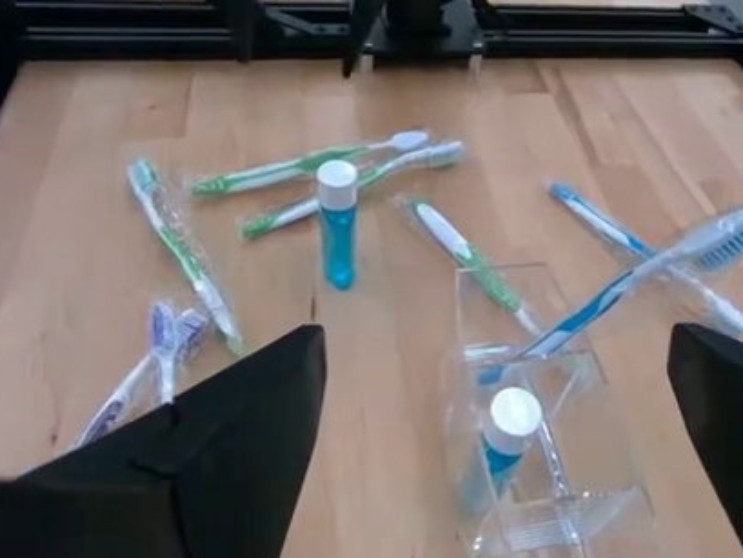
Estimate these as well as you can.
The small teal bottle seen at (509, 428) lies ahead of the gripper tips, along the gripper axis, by 10.9 centimetres.
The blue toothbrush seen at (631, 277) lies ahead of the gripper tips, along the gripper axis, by 14.6 centimetres.
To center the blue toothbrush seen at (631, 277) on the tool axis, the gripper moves 7.0 centimetres right and 4.8 centimetres down.
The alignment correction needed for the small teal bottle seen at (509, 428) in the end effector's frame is 1.4 centimetres right and 10.0 centimetres down.
